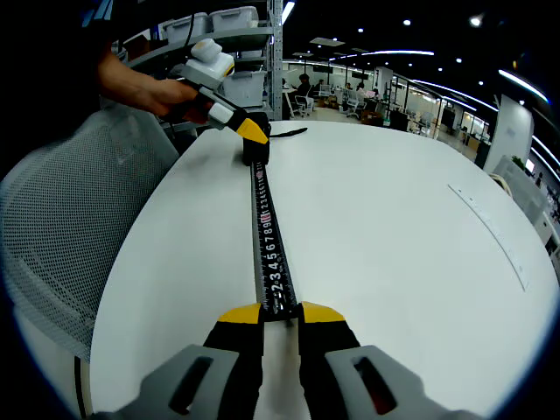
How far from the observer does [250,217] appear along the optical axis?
20.3 cm

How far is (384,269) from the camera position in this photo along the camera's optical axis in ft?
0.486

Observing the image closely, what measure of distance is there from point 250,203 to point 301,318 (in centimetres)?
16.1

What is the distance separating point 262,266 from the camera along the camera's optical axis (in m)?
0.145

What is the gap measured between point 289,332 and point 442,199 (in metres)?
0.329

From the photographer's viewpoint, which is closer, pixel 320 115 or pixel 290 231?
pixel 290 231

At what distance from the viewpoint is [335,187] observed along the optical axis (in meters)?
0.253

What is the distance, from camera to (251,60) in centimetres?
154.0

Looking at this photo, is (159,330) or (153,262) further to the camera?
(153,262)

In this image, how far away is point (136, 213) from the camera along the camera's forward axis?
252 millimetres

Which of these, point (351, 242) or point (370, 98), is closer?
point (351, 242)

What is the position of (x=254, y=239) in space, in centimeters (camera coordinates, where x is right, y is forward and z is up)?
(-2.8, 17.7, -2.2)

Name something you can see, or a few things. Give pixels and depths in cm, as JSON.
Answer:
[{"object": "case", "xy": [255, 147], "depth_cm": 28.5}, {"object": "blade", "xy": [267, 246], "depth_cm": 16.2}]

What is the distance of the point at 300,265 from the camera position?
0.512 feet

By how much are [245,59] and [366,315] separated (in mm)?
2340

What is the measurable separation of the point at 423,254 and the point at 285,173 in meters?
0.222

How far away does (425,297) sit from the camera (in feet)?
0.394

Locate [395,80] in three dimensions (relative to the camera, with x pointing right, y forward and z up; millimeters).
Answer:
(3758, 4018, 4549)
